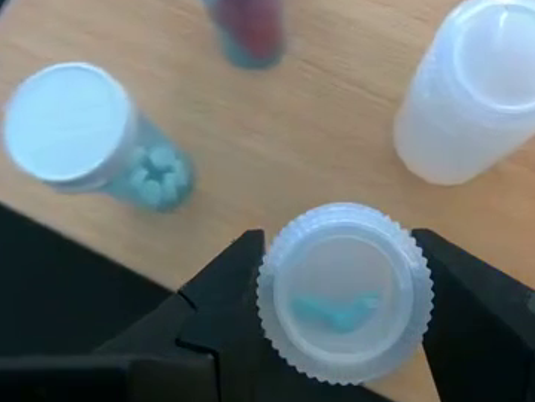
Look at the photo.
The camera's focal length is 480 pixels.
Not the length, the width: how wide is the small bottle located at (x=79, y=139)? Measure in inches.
approximately 0.9 inches
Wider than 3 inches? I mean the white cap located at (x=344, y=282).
no
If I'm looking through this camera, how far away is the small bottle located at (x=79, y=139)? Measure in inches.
approximately 3.9 inches
